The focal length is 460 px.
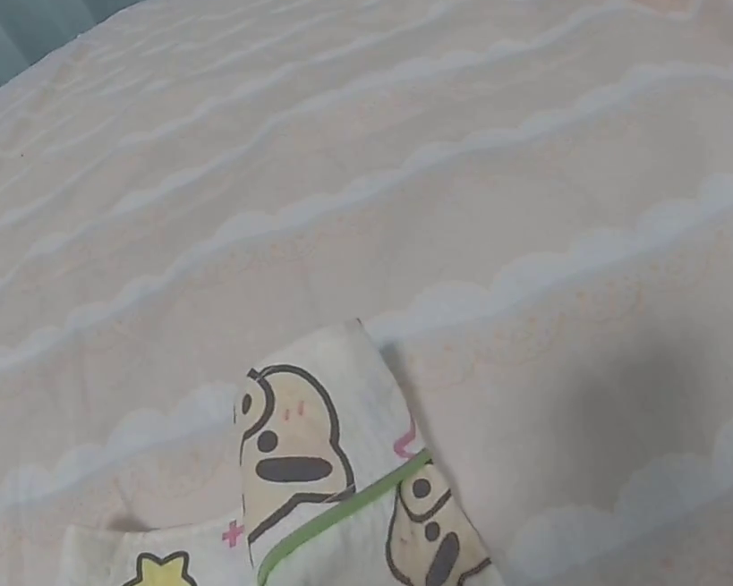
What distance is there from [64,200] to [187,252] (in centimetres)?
14.3

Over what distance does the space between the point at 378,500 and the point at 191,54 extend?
1.373 feet

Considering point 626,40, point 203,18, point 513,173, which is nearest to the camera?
point 513,173

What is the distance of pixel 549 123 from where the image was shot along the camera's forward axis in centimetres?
20.1

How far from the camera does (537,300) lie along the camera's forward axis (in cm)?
14.5

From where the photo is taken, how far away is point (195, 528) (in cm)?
11.3

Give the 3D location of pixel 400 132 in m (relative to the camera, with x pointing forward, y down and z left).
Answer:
(0.218, -0.074, -0.017)

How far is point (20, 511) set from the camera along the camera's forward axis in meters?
0.127

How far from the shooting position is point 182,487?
0.124 meters

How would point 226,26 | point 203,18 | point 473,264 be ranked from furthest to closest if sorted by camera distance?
point 203,18
point 226,26
point 473,264

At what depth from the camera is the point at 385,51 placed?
28.1 centimetres

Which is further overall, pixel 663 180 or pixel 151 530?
pixel 663 180

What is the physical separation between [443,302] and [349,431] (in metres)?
0.064

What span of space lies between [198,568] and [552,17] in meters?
0.339

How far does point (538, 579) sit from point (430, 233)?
0.117 metres

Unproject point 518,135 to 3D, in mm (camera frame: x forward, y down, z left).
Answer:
(200, -68, -66)

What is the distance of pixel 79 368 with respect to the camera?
0.547ft

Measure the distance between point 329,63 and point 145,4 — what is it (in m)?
0.623

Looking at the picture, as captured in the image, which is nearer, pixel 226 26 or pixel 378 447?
pixel 378 447

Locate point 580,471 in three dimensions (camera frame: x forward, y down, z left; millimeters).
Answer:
(110, 43, -56)

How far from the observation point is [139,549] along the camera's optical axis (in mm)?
107

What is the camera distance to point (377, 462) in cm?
9.9
